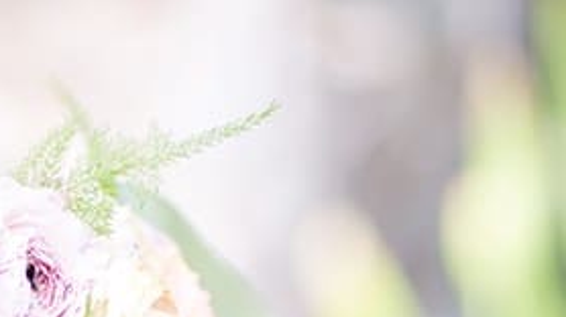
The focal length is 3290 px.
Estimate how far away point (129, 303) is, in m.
0.802
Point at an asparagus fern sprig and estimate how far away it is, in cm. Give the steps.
Position in the image: (117, 159)
Opposite edges: (21, 179), (275, 108)
Span in pixels = √((275 - 21)² + (179 - 108)²) = 264 px
True span ≈ 6.5 cm
Distance = focal length · true span / span in pixels = 3290 · 6.5 / 264 = 81.0 cm
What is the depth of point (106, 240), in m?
0.807
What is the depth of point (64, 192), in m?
0.808
